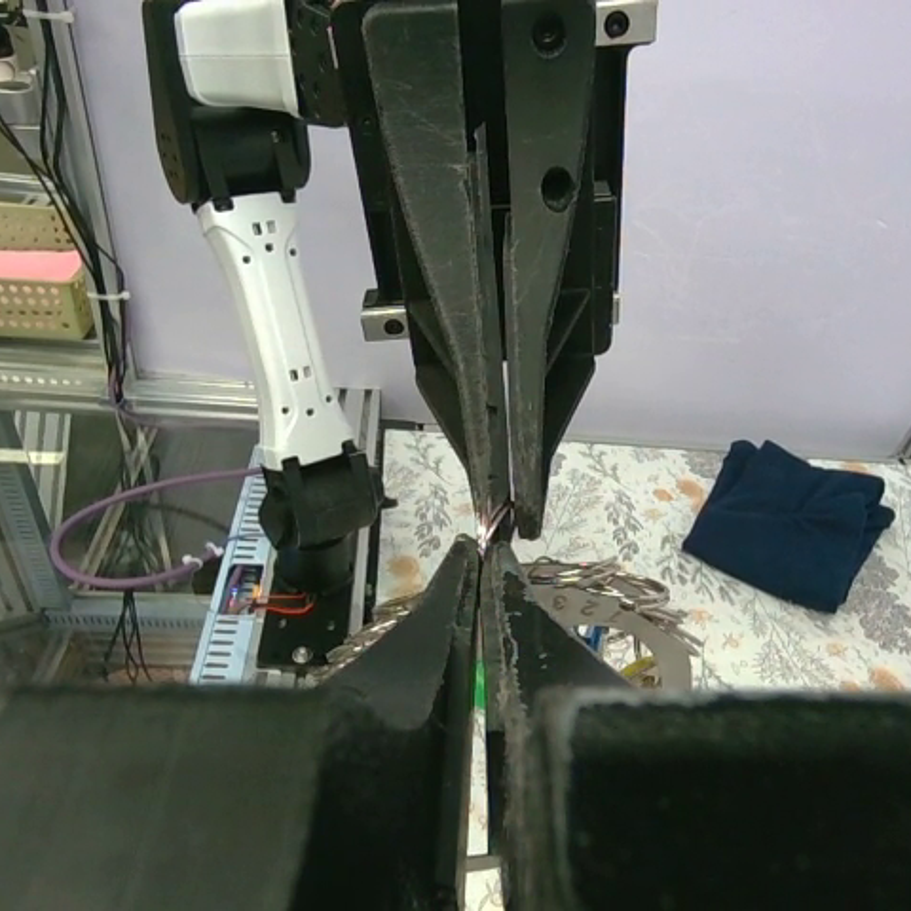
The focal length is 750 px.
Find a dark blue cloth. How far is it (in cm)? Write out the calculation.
Location: (790, 526)
Edge pixels: (716, 484), (866, 556)
Size in pixels = √((866 - 716)² + (556 - 484)²) = 166 px
Physical size ≈ 16.9 cm
Depth = focal length · physical size / size in pixels = 750 · 16.9 / 166 = 76.4 cm
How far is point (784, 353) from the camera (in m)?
0.911
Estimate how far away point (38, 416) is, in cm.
83.7
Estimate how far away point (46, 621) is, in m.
0.791
